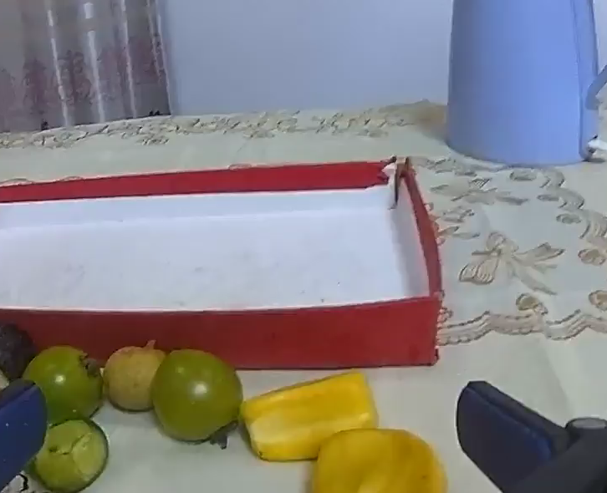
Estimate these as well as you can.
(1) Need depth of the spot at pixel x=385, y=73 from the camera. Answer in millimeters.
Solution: Roughly 1263 mm.
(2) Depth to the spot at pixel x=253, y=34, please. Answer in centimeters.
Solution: Roughly 135.1 cm.
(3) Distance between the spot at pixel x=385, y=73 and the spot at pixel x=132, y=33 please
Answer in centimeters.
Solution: Roughly 63.3 cm.
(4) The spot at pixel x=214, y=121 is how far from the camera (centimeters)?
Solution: Roughly 73.1 cm.
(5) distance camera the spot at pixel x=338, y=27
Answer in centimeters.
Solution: Roughly 126.7 cm.
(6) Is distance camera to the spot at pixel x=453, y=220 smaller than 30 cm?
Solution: No.
